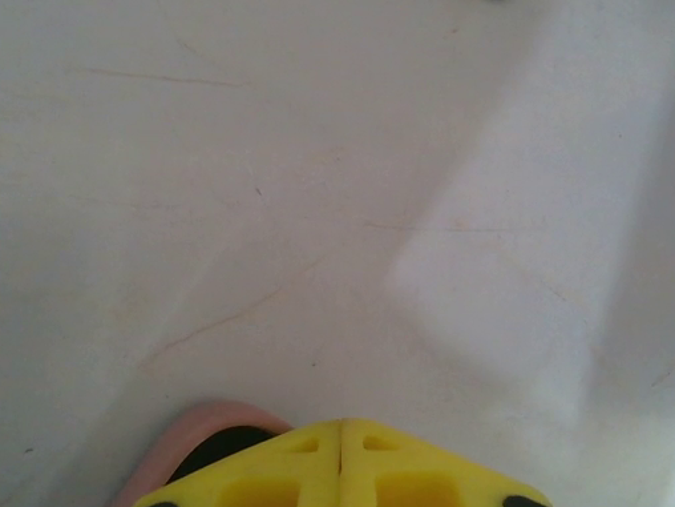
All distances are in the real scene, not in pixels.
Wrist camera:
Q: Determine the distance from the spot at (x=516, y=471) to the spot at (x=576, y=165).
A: About 9.1 centimetres apart.
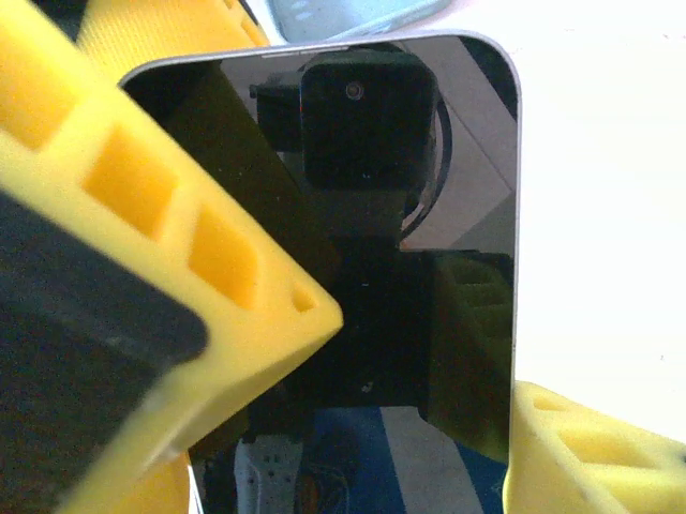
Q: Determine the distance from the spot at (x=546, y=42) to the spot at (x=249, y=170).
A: About 14.0 centimetres apart.
